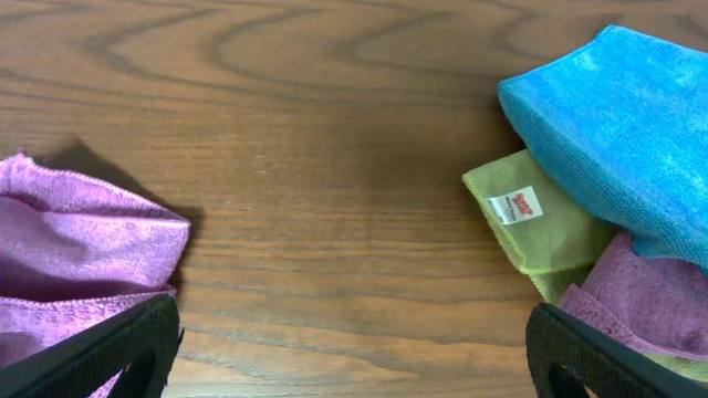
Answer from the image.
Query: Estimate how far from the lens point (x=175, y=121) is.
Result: 27.3 cm.
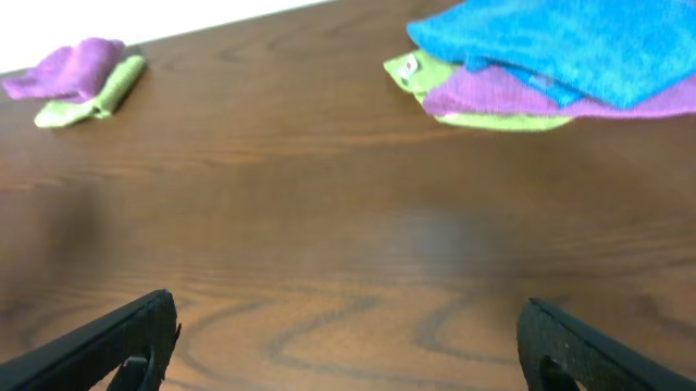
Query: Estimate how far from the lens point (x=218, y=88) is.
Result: 55.8 cm.
